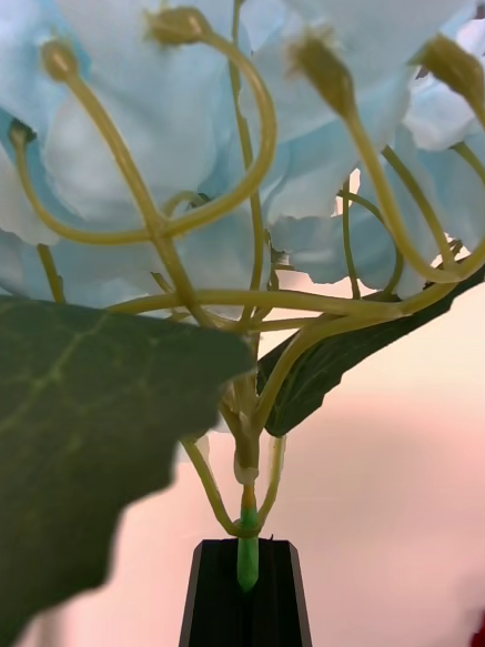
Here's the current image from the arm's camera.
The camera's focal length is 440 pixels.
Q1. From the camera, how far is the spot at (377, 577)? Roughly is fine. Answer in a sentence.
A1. In camera coordinates, the spot at (377, 577) has a depth of 27 centimetres.

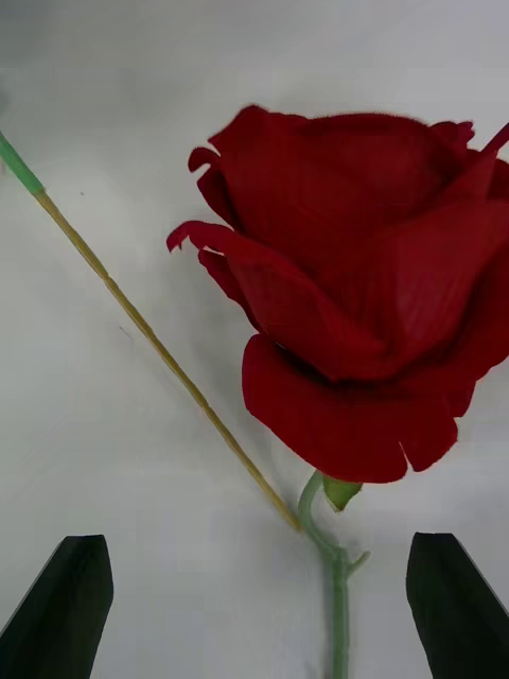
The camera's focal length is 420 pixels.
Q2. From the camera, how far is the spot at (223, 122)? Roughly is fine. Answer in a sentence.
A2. In camera coordinates, the spot at (223, 122) has a depth of 13 centimetres.

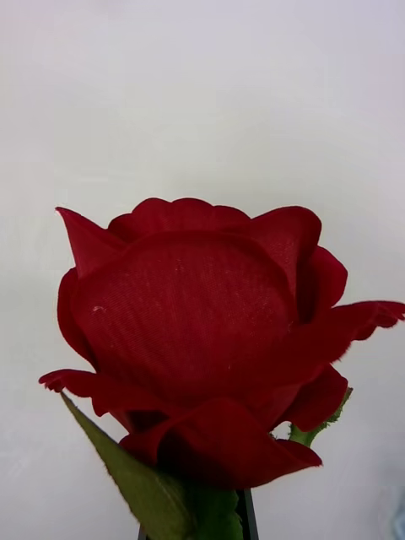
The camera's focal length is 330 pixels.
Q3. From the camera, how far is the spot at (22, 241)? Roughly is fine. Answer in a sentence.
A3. In camera coordinates, the spot at (22, 241) has a depth of 19 centimetres.

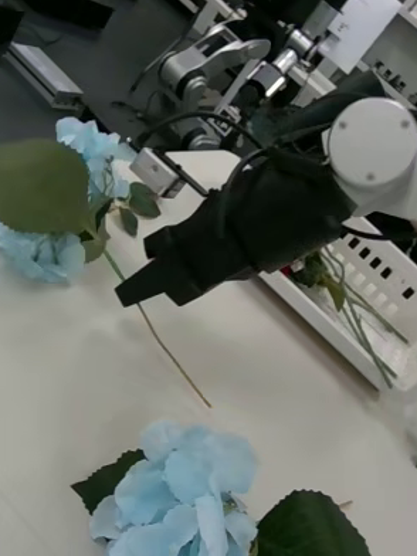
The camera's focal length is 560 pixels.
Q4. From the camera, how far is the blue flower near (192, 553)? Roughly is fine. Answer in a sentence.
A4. In camera coordinates, the blue flower near (192, 553) has a depth of 33 centimetres.

